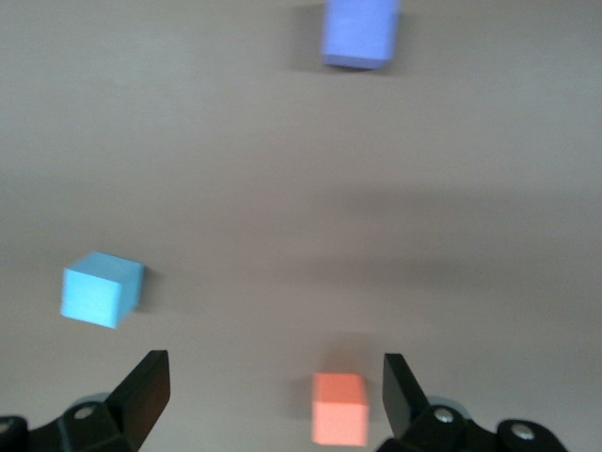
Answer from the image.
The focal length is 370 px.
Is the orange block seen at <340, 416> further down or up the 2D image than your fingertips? Down
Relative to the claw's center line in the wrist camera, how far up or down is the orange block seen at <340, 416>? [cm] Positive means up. -20.6
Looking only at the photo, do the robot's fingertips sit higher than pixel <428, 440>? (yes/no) Yes
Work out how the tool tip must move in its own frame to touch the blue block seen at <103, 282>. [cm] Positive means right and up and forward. (-21.2, -3.1, 24.4)
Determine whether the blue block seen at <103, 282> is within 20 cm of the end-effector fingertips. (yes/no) No
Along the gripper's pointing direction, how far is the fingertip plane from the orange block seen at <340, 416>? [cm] 26.2
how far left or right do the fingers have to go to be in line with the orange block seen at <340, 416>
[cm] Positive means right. 5.9
